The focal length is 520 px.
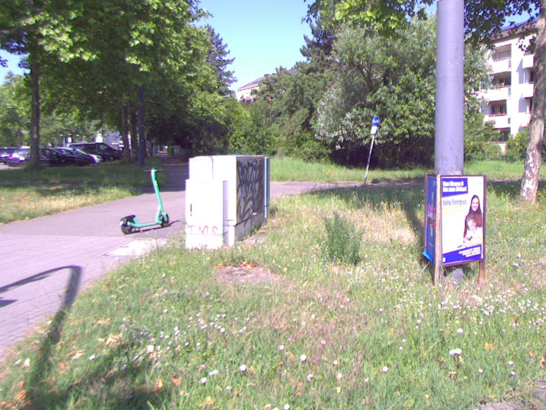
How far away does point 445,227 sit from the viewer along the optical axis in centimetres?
511

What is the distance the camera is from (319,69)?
36053mm

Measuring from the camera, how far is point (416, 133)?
91.8 feet

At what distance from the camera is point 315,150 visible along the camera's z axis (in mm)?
34639

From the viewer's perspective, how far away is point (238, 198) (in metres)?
8.82

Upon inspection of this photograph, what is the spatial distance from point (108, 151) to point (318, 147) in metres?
29.6

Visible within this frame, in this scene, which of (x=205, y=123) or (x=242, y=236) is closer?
(x=242, y=236)

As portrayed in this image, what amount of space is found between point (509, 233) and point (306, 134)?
2707 centimetres

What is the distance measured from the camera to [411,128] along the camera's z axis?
26326 mm

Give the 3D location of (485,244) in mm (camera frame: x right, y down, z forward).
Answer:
(3240, 585, 7717)

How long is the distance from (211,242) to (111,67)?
712 inches

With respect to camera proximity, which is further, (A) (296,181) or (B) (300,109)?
(B) (300,109)

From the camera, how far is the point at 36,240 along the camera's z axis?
10.1 m

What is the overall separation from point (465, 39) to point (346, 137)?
23.6m

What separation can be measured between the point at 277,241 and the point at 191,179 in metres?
1.75

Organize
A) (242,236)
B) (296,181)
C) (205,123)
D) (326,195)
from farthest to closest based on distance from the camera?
(205,123)
(296,181)
(326,195)
(242,236)

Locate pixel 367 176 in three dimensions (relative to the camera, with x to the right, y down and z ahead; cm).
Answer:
(448, -128, 2427)

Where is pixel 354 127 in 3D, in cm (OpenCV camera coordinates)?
(434, -396, 2745)

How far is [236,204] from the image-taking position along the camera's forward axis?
8.74 m

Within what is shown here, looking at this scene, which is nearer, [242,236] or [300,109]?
[242,236]

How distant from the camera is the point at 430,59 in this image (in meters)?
27.0

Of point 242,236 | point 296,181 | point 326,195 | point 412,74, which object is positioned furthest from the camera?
point 412,74

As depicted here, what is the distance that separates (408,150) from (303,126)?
8.24 m
